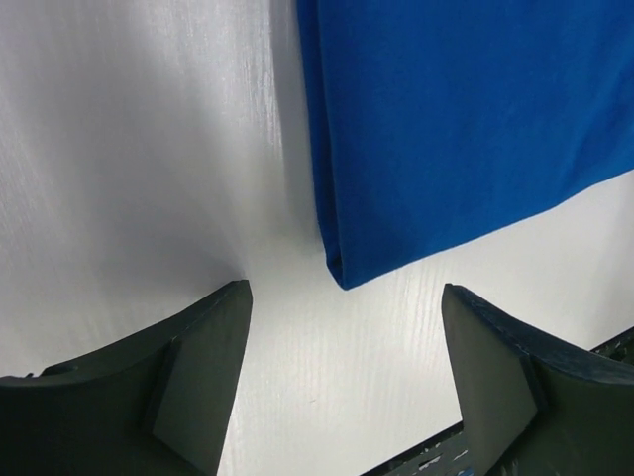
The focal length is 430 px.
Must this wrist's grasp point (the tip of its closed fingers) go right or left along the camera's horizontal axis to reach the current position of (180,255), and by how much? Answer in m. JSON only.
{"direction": "left", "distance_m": 0.052}

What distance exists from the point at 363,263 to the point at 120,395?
0.323 feet

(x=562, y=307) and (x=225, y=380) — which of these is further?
(x=562, y=307)

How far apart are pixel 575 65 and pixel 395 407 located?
18.9 centimetres

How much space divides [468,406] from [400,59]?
0.337ft

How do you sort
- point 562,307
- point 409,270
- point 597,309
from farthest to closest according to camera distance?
point 597,309 → point 562,307 → point 409,270

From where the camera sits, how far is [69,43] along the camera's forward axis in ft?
0.335

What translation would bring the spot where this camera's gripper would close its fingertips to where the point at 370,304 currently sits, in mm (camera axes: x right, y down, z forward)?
(15, 11, 39)

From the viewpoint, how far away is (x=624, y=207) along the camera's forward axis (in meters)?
0.255

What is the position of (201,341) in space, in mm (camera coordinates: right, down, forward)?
(-27, 25, 104)

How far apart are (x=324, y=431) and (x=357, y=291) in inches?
3.31

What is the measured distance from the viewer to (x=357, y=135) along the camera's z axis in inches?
5.20

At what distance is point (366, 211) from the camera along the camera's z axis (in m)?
0.146

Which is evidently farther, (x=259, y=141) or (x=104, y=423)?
(x=259, y=141)

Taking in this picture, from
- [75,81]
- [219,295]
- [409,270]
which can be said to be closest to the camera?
[75,81]

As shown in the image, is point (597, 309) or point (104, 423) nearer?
point (104, 423)

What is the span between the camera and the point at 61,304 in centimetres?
12.9

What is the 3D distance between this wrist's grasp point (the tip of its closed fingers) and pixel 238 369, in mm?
43

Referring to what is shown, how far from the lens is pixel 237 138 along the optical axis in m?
0.129

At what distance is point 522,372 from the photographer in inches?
3.11

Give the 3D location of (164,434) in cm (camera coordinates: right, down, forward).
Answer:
(-2.9, 3.8, 8.4)

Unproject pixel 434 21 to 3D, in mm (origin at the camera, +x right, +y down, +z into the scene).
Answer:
(36, -65, 126)

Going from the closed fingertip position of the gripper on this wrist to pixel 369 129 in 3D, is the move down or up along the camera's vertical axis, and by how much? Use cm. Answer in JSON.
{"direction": "up", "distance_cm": 5.3}

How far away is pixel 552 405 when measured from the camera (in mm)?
67

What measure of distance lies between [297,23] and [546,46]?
0.320 ft

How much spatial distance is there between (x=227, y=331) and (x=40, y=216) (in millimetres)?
57

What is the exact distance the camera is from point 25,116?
10.5 centimetres
